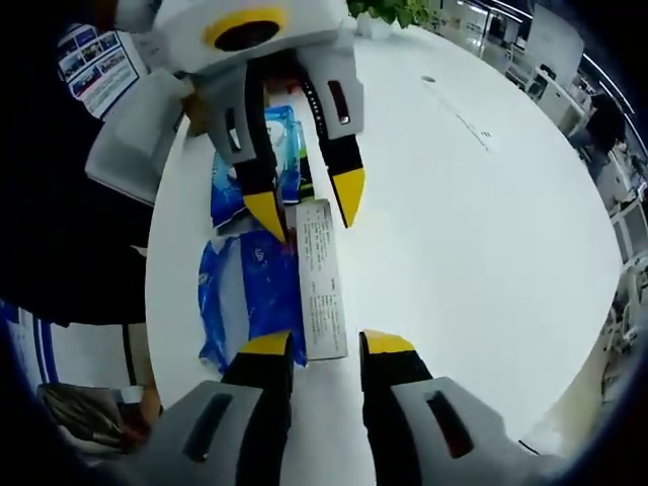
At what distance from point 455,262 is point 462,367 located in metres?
0.113

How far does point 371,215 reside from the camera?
0.227 meters

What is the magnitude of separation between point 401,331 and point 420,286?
0.049 metres

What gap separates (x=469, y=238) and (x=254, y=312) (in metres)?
0.233

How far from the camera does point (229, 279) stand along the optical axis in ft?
0.513

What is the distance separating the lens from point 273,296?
15.1cm

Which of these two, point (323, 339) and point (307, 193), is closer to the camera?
point (323, 339)

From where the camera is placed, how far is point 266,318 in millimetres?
143

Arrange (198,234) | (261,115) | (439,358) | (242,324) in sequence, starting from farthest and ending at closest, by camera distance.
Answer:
(198,234), (439,358), (242,324), (261,115)

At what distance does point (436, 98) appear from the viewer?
0.322m

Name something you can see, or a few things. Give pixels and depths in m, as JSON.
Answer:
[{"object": "crumpled blue soft pack", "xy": [253, 284], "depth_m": 0.154}, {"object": "white round table", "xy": [476, 223], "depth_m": 0.212}]

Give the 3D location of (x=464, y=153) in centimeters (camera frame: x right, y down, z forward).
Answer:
(21.4, -13.3, 25.7)

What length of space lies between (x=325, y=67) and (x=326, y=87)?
0.012 meters

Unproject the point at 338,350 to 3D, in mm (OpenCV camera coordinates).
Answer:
(9, 70, 121)

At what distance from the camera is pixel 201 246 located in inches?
9.08

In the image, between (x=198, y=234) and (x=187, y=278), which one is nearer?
(x=187, y=278)

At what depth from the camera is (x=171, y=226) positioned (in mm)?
249

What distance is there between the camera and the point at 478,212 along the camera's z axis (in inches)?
8.56
